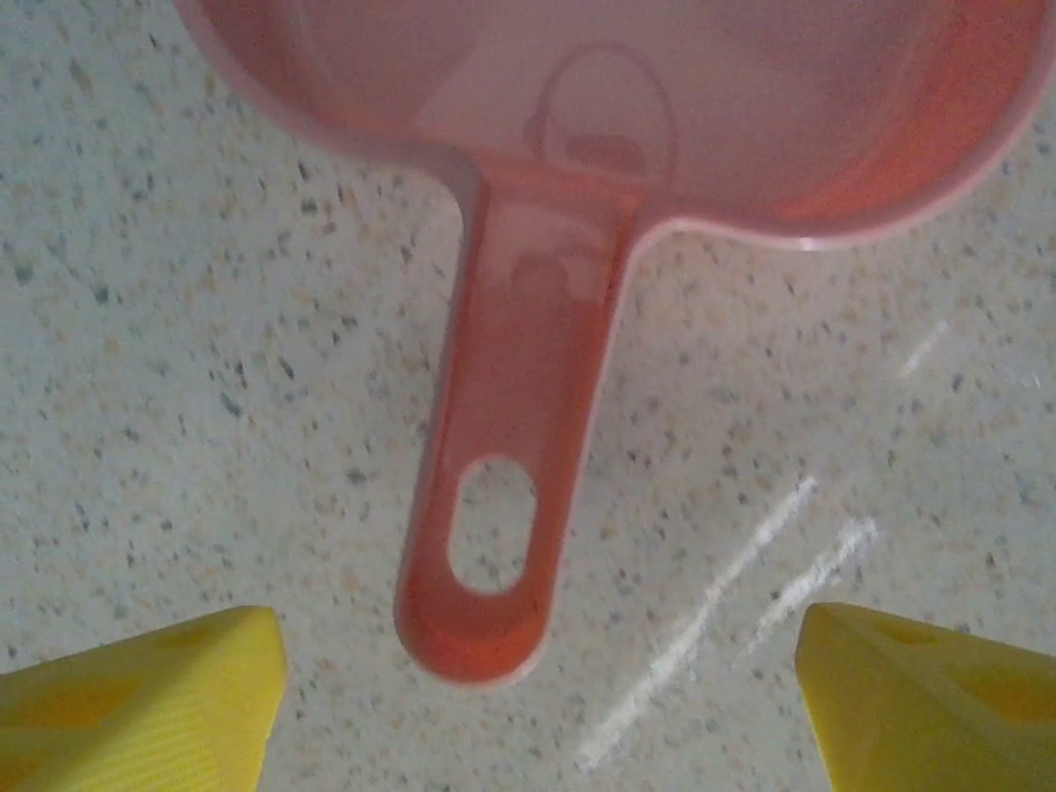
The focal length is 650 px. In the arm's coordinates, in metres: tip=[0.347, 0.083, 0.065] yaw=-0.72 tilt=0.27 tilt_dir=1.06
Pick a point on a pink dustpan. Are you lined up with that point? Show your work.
Pink dustpan: at (545, 380)
Going straight down, the gripper lands at: (544, 595)
Offset right in the image ≈ -0.001 m
Offset up in the image ≈ 0.035 m
Image right, in the arm's axes = (cos(yaw), sin(yaw)) = (cos(-0.72), sin(-0.72)) = (0.752, -0.659)
Image up, in the arm's axes = (-sin(yaw), cos(yaw)) = (0.659, 0.752)
Move = offset right × image right + offset up × image up = -0.001 × (0.752, -0.659) + 0.035 × (0.659, 0.752) = (0.022, 0.027) m
New position = tip + move = (0.347, 0.083) + (0.022, 0.027) = (0.369, 0.110) m
Length of the move = √(0.022² + 0.027²) = 0.035 m
Lined up (within 0.02 m)? 0.035 ≥ 0.02, so no
